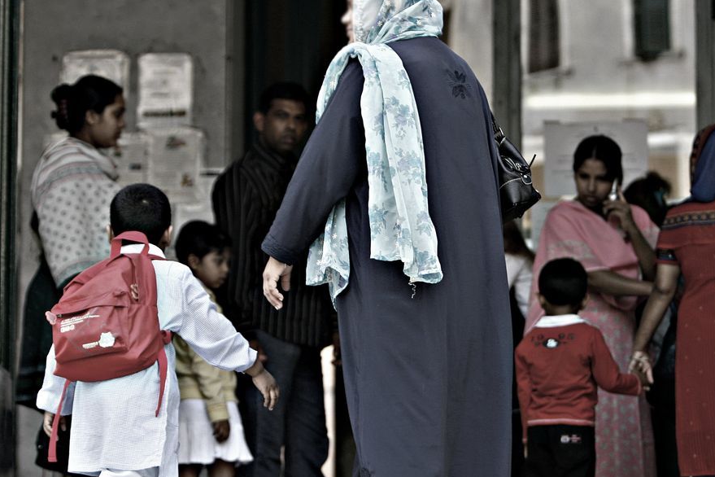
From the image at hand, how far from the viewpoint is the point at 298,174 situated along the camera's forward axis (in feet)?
31.1

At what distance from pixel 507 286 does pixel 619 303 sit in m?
4.85

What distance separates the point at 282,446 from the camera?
1401 cm

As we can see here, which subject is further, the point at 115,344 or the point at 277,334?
the point at 277,334

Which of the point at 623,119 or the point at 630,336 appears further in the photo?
the point at 623,119

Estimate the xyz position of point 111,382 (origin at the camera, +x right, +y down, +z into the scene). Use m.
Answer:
(-0.80, 0.47, 10.45)

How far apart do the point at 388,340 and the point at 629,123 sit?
816cm

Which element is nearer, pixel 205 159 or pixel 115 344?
pixel 115 344

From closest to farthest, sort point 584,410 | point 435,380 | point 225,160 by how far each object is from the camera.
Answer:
point 435,380
point 584,410
point 225,160

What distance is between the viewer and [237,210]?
13711 mm

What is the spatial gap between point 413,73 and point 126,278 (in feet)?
4.45

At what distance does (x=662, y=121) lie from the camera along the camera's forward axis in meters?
17.4

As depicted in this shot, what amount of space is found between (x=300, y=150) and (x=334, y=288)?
23.3ft

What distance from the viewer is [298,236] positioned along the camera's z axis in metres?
9.52

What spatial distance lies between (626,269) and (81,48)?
3.81m

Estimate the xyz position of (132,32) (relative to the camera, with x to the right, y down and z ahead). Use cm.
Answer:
(-118, -108, 1691)

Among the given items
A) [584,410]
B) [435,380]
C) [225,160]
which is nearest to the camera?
[435,380]

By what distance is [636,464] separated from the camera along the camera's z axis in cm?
1433

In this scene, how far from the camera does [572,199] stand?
15726 millimetres

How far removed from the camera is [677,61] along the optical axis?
57.6 ft

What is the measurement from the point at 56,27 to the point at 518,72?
100 inches

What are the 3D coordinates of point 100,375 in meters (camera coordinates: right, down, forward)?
(-0.83, 0.44, 10.38)

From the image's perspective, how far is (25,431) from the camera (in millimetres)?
16561
